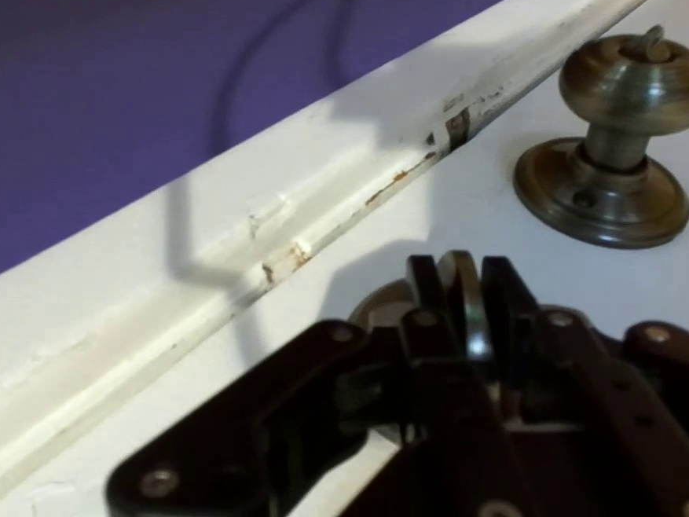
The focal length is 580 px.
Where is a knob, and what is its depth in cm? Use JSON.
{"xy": [638, 83], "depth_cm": 19.2}
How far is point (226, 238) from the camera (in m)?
0.183
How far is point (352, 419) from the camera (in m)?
0.122
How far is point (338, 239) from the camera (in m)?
0.214
